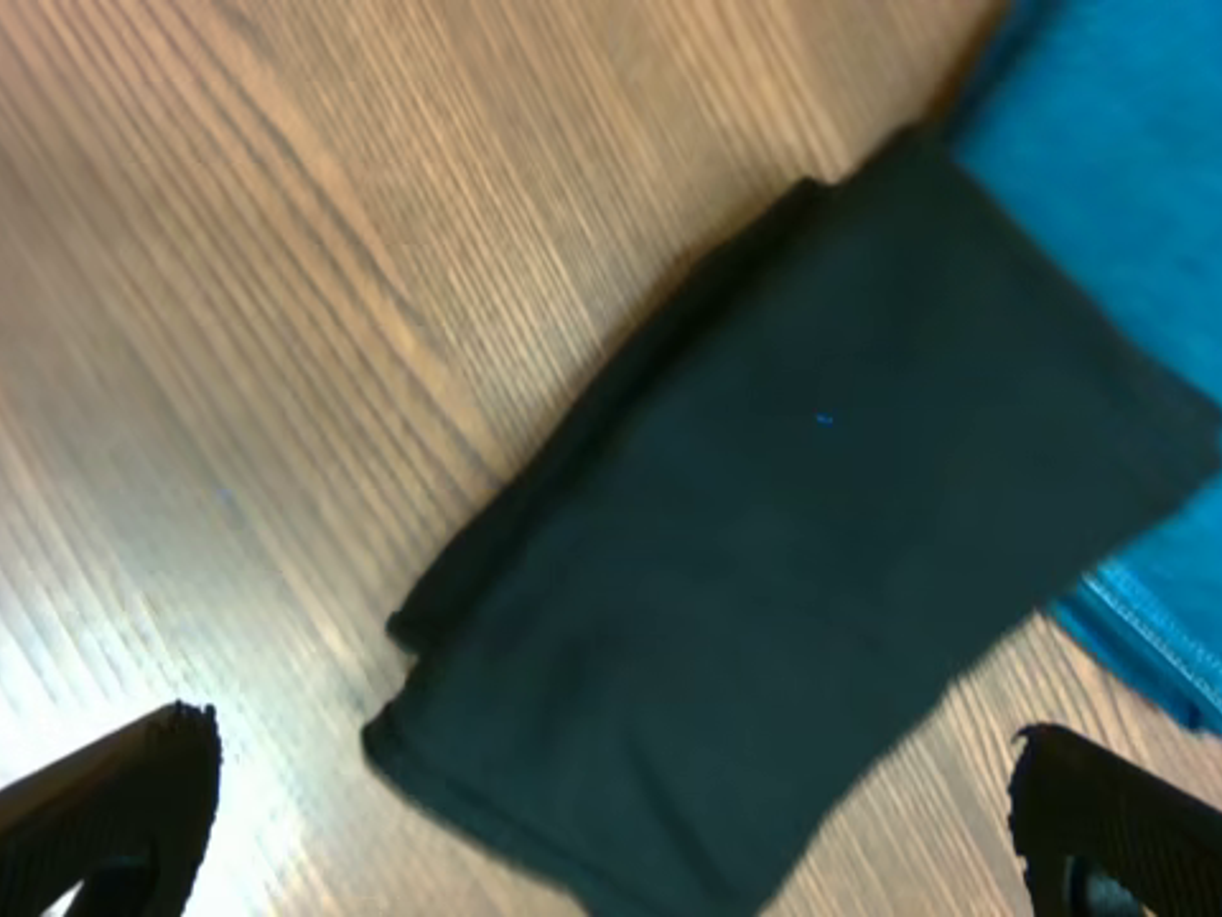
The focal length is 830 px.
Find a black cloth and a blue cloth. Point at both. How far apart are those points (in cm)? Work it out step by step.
Black cloth: at (877, 436), depth ≈ 22.4 cm
Blue cloth: at (1195, 136), depth ≈ 26.8 cm
Difference across the image ≈ 15.5 cm
Depth difference = 26.8 - 22.4 = 4.4 cm
Total distance = √(difference across the image² + depth difference²) = √(15.5² + 4.4²) = 16.1 cm
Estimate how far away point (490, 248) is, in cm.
27.5
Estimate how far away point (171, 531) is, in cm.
26.1
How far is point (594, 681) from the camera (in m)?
0.23
